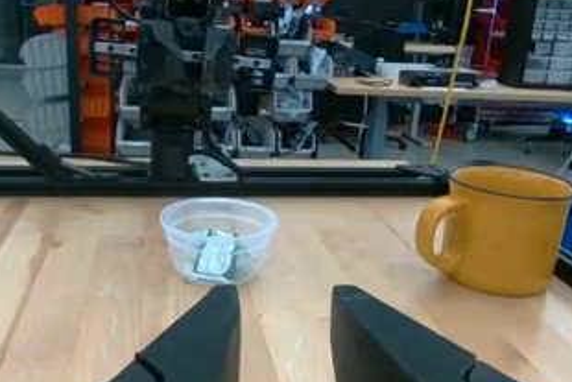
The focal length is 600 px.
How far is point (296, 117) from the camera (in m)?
2.317
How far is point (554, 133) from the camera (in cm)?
449.2
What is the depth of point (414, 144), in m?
4.247
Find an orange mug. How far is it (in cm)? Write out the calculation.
Pixel: (502, 211)
Endpoints: (425, 207), (558, 245)
Size in pixels = √((558 − 425)² + (245 − 207)²) = 138 px
Actual size ≈ 11.8 cm
Depth = focal length × actual size / size in pixels = 600 × 11.8 / 138 = 51.3 cm
